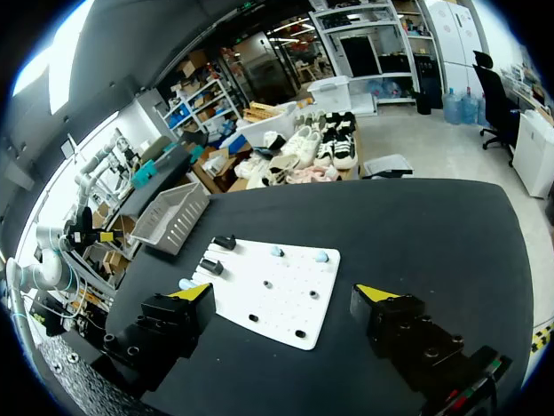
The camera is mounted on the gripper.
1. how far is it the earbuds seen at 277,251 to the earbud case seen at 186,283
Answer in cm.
Roughly 18 cm
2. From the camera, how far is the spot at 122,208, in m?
Roughly 1.77 m
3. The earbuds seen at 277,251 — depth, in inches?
Roughly 12 in
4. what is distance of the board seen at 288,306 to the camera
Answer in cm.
Roughly 25 cm
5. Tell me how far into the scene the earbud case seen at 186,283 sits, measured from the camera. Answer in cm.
Roughly 30 cm
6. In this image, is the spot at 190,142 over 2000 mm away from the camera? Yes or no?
Yes
